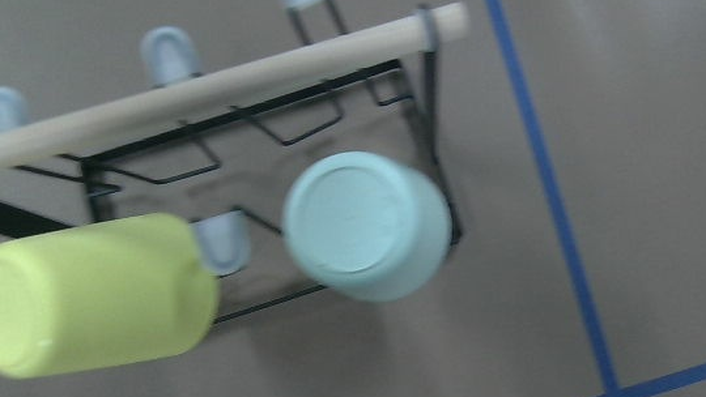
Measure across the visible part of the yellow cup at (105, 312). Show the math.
Actual span: about 6.5 cm
Opposite edges: (91, 225), (115, 365)
Span in pixels = sqrt((115 - 91)^2 + (365 - 225)^2) = 142 px
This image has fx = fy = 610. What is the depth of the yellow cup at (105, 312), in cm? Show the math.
Depth = focal length * actual span / span in pixels = 610 * 6.5 / 142 = 27.9 cm
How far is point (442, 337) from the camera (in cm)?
40.3
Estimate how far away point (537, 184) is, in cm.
41.4
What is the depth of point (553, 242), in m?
0.41
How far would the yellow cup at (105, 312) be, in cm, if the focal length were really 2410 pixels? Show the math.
Depth = focal length * actual span / span in pixels = 2410 * 6.5 / 142 = 110.3 cm
